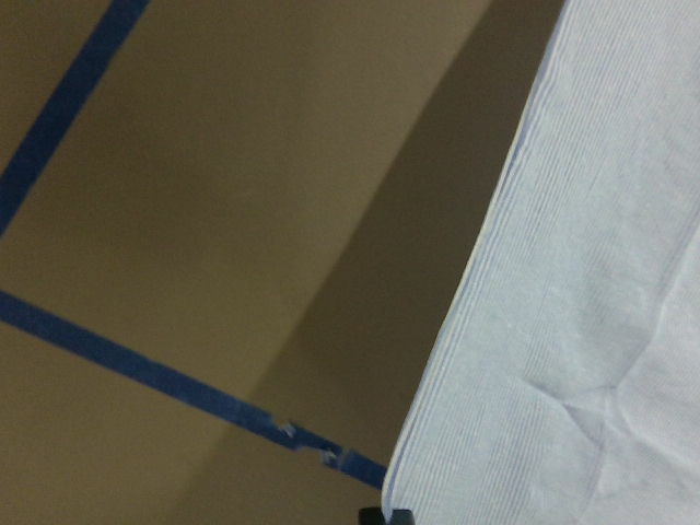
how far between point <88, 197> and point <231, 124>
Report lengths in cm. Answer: It's about 5.6 centimeters.
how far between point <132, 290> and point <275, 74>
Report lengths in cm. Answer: It's about 9.4 centimeters.
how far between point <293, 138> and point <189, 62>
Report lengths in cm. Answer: It's about 4.4 centimeters.
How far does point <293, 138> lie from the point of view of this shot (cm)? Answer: Depth: 18.9 centimeters.
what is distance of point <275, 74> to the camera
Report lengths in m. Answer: I'd say 0.187 meters.
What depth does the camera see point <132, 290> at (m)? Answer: Estimated at 0.182 meters.
